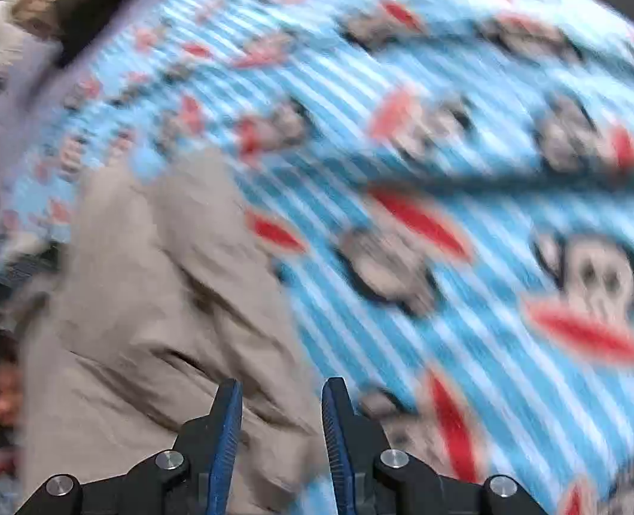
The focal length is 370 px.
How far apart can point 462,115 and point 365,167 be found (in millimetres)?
80

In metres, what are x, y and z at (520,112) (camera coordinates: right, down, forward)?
(0.139, -0.101, 0.209)

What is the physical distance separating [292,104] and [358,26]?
0.100 metres

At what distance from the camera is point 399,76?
258 millimetres

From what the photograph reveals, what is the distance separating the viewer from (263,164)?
289mm

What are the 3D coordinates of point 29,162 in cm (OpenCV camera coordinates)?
(-57.5, -21.4, 56.4)

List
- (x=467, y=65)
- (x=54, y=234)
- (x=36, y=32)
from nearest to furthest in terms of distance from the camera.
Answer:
(x=467, y=65), (x=54, y=234), (x=36, y=32)

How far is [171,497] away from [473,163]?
23.3 cm

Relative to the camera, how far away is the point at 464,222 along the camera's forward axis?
211 mm

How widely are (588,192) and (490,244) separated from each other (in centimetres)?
7.6

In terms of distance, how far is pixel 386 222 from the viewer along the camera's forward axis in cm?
23.4

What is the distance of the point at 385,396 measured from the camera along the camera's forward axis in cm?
20.0

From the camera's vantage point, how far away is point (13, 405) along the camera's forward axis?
0.188 meters

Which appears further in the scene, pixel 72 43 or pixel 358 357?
pixel 72 43

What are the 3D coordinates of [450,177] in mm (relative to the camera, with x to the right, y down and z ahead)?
(86, -52, 222)

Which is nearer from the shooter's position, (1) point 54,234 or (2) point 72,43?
(1) point 54,234

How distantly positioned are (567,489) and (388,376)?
132mm

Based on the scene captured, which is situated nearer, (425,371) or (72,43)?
(425,371)

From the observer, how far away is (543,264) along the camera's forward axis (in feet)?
0.600

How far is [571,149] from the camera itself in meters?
0.187

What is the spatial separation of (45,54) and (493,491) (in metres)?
1.487

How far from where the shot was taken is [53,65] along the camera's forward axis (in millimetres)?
696

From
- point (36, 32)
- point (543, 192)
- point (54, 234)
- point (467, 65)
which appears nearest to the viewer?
point (543, 192)
